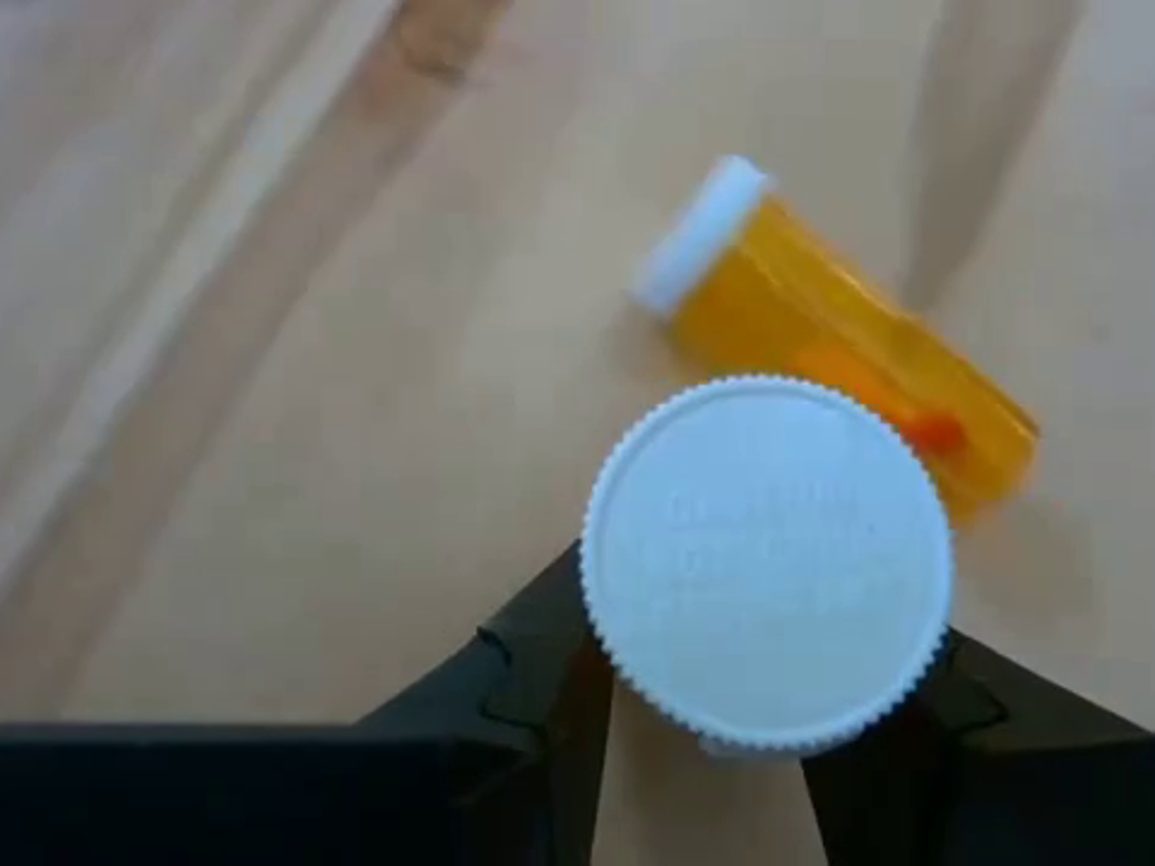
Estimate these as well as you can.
width of the white cap near (766, 532) = 28 mm
more remote of the white cap near (766, 532) and the orange-yellow bottle near (766, 304) = The orange-yellow bottle
